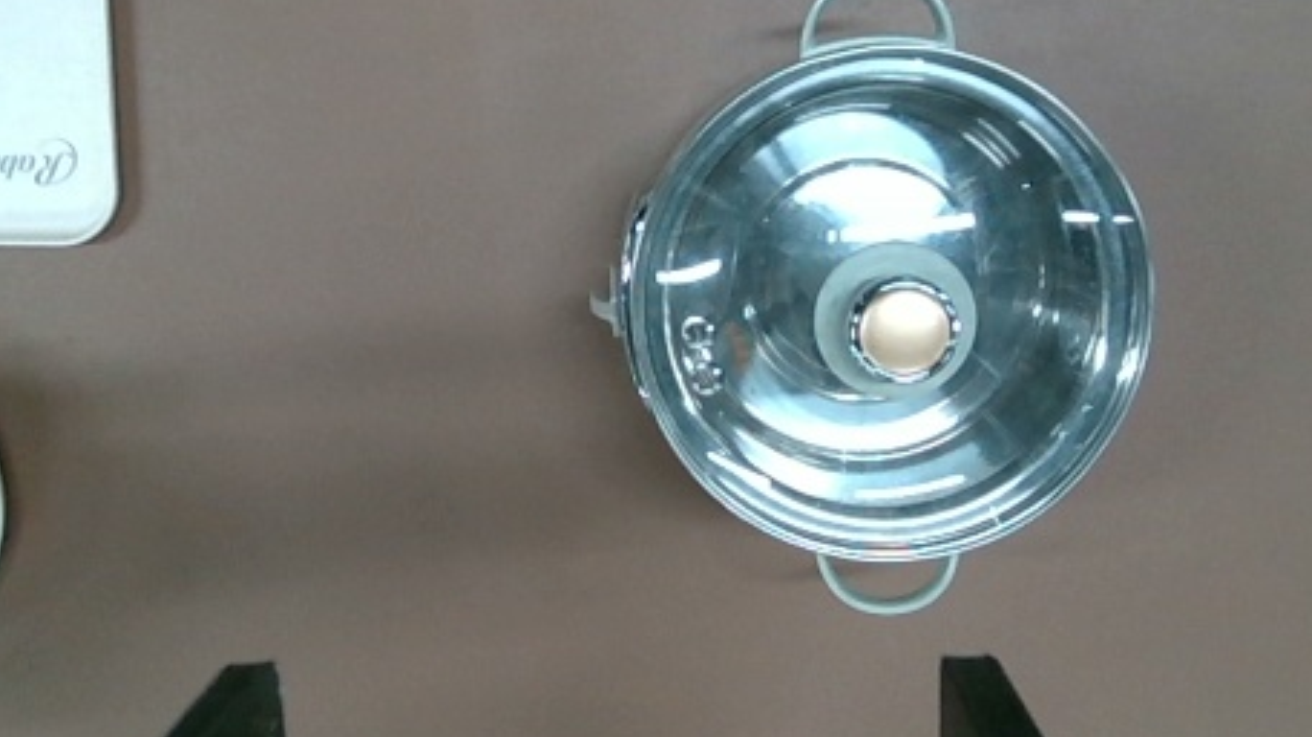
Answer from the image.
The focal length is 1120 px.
(1) Before I do anything, I need to know how wide the lidded pot is. Use centimeters.
Solution: 24.2
(2) Give me the range from the camera to the lidded pot. Use centimeters.
Solution: 46.6
